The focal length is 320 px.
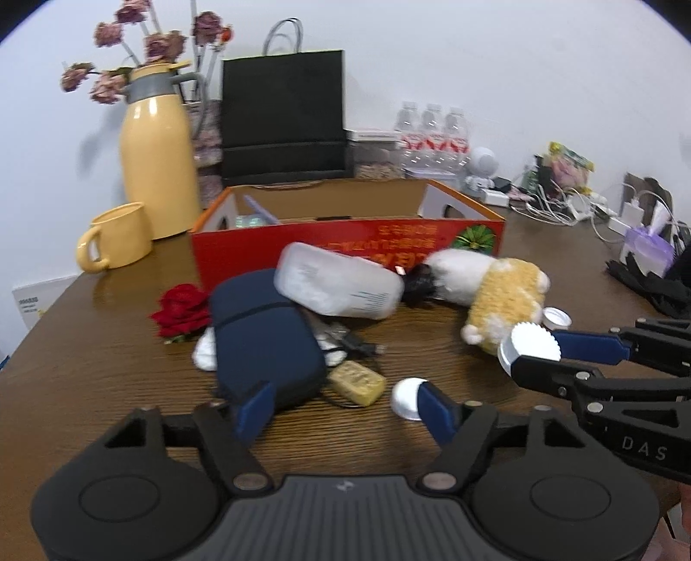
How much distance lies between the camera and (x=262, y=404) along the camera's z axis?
12.4cm

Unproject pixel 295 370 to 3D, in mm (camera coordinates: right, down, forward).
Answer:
(-31, 34, 185)

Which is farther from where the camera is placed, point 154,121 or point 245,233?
point 154,121

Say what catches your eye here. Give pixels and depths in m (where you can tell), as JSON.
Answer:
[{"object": "gold block", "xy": [356, 382], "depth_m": 0.199}, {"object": "navy zip pouch", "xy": [263, 341], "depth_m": 0.201}, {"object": "yellow jug", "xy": [157, 151], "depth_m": 0.402}, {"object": "yellow mug", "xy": [117, 241], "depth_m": 0.369}, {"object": "clear plastic jar", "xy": [337, 287]}, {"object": "red open cardboard box", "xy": [346, 235], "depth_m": 0.295}]

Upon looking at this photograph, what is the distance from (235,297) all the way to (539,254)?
436 millimetres

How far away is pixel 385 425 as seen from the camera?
0.614 ft

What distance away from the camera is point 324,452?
0.171m

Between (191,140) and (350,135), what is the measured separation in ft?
0.973

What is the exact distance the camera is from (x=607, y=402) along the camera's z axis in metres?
0.092

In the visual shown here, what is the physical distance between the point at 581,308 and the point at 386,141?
46.5cm

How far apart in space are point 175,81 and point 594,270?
0.751 m

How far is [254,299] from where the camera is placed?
23.3 cm

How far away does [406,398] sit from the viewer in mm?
188

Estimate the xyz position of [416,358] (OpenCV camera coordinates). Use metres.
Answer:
(0.053, 0.035, 0.239)

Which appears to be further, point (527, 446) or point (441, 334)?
point (441, 334)

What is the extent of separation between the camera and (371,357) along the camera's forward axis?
23.0 cm

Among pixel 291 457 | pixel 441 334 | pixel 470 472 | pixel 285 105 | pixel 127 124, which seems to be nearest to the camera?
pixel 470 472

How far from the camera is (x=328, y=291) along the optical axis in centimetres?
21.6
